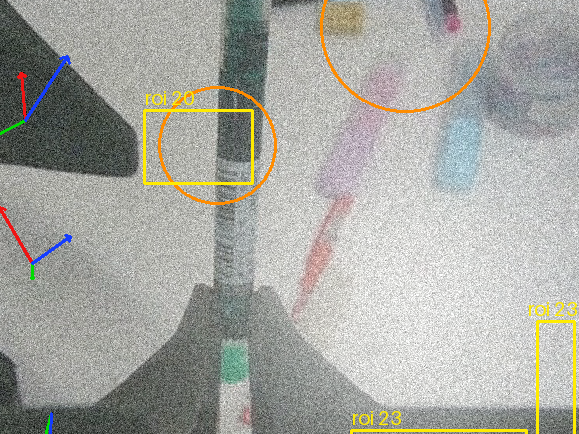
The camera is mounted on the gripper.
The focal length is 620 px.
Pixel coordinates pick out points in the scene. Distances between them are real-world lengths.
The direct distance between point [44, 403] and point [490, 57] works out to 35.9 cm.
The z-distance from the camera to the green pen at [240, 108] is 12.1 cm.
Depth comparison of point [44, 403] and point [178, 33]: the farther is point [178, 33].
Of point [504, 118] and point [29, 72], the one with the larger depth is point [504, 118].
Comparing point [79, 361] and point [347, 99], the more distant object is point [347, 99].
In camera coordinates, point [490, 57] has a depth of 42.1 cm.
